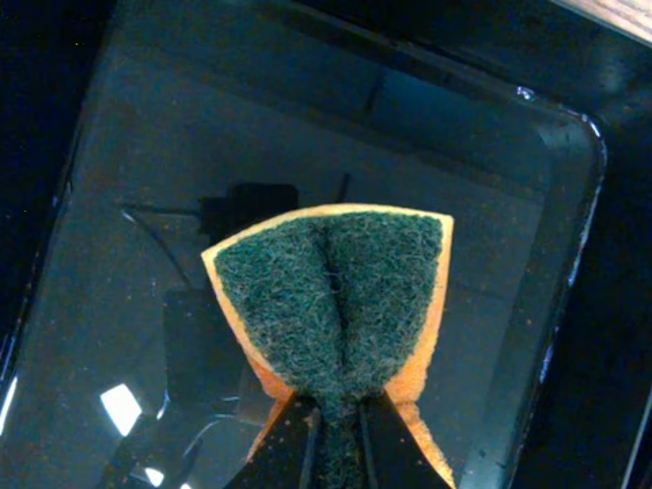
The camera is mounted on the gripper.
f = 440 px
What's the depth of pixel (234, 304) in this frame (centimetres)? 9.3
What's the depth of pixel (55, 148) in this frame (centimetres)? 12.4
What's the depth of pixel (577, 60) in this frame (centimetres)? 13.4
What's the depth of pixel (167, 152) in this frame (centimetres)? 13.6
